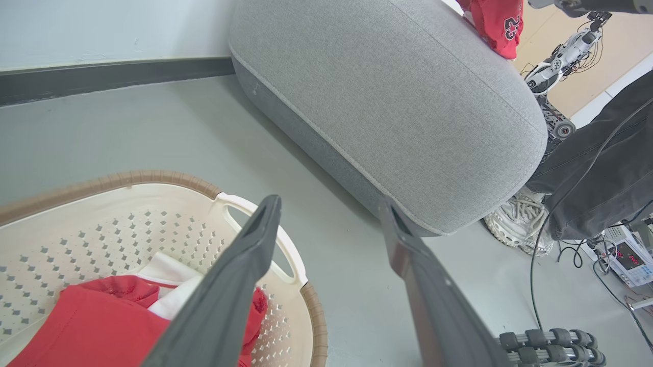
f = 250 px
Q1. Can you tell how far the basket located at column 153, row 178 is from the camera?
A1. 0.20 metres

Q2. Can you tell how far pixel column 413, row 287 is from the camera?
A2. 0.08 metres

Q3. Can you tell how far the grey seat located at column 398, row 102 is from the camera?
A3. 0.35 metres

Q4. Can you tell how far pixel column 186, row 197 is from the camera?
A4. 0.22 metres

